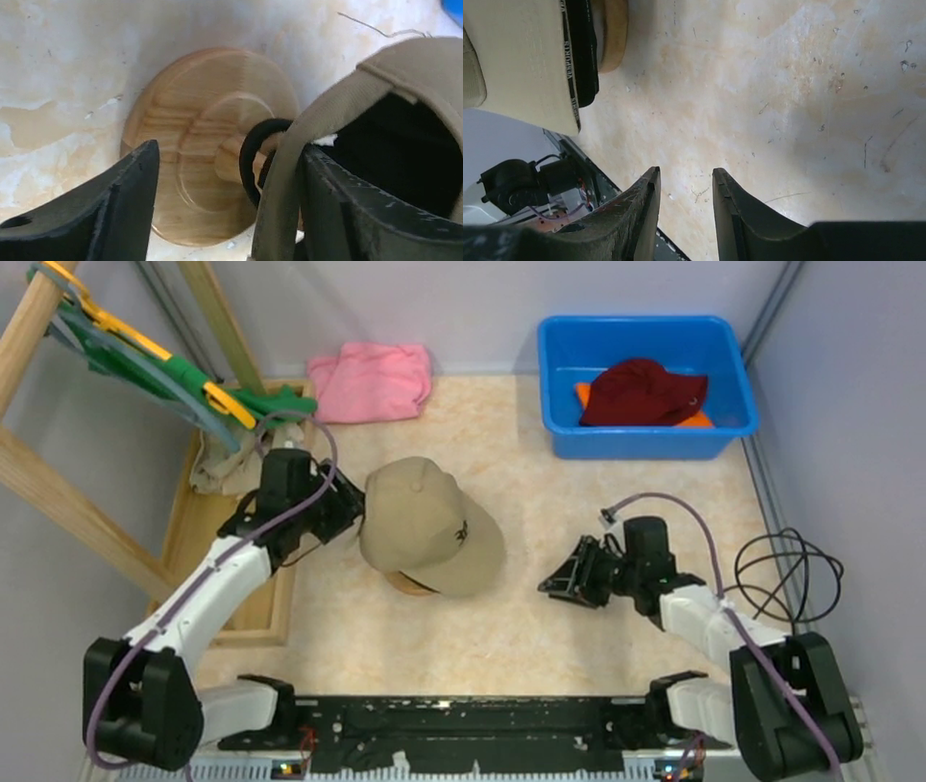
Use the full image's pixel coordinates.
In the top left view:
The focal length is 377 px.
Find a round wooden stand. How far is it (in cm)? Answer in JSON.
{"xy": [192, 131], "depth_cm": 25.5}
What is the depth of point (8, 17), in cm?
20.1
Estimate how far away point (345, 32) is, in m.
0.361
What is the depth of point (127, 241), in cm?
10.6
